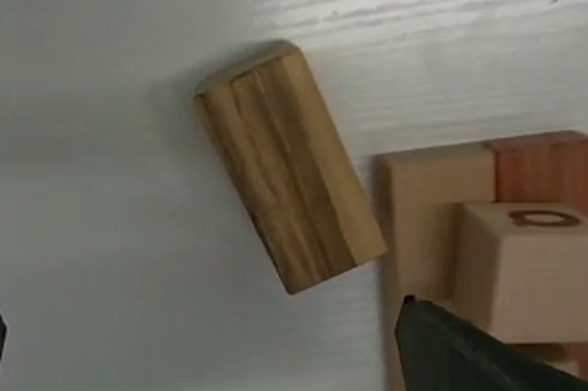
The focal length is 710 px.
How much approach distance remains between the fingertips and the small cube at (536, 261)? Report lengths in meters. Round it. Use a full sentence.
The forward distance from the fingertips along the gripper's axis to the small cube at (536, 261) is 0.02 m.
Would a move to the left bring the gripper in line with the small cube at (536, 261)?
No
